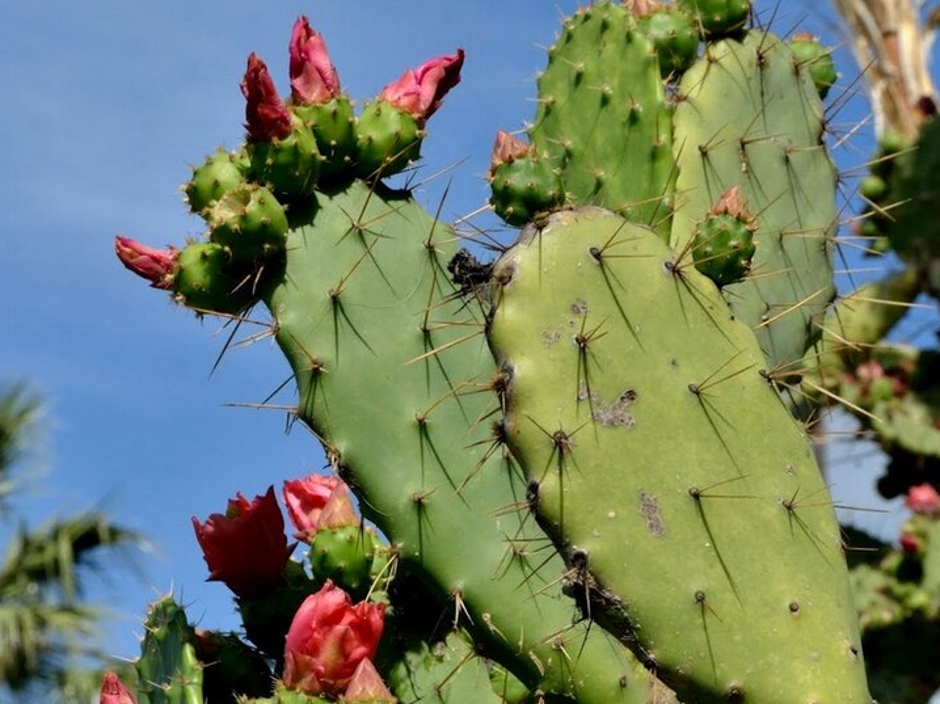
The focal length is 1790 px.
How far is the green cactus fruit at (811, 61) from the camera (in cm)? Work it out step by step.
Endpoints: (794, 36), (828, 92)
Real size ≈ 10.4 cm
Size in pixels = √((828 − 794)² + (92 − 36)²) = 66 px
Depth = focal length × real size ÷ size in pixels = 1790 × 10.4 ÷ 66 = 282.1 cm
